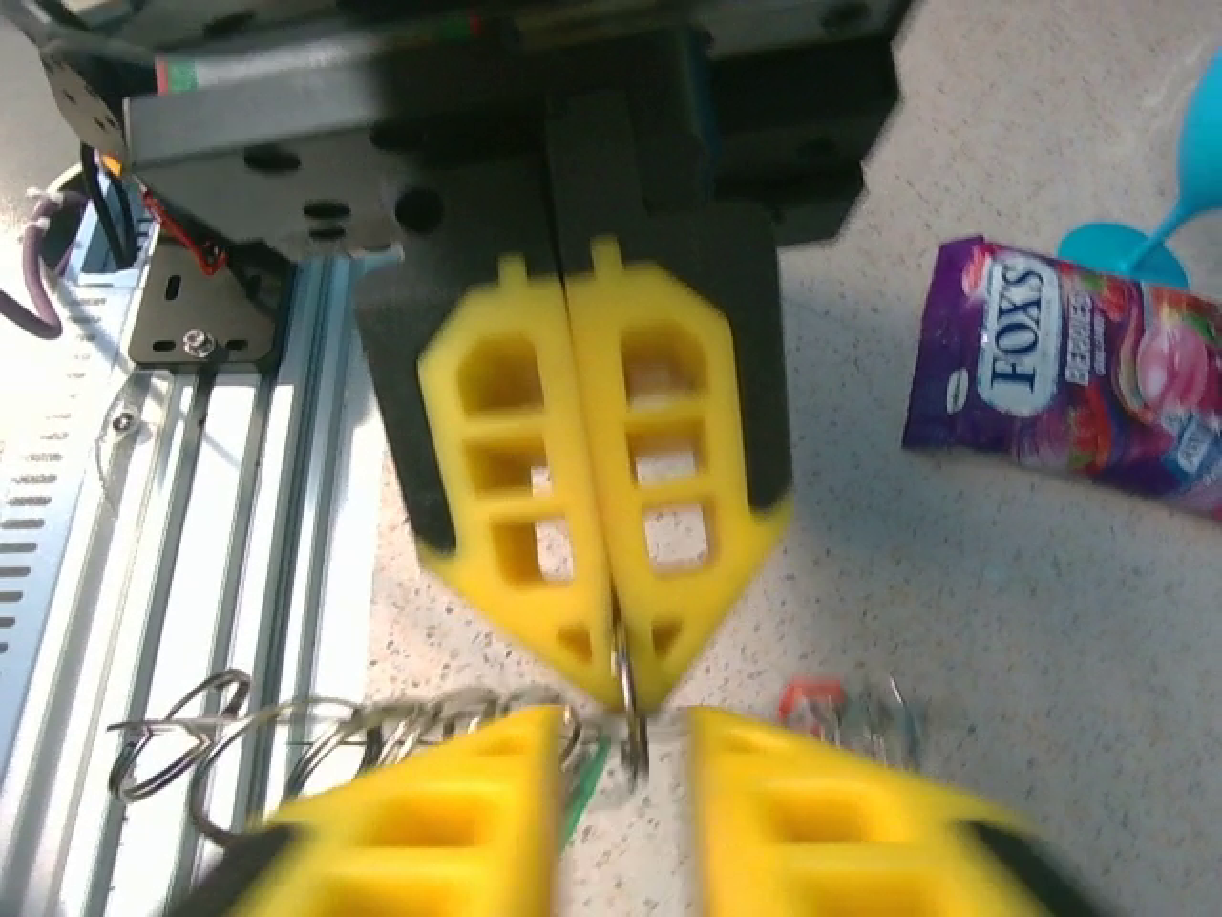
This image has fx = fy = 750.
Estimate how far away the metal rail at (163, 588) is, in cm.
31.9
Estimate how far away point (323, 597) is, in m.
0.324
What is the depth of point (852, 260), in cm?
41.7
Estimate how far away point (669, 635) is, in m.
0.106
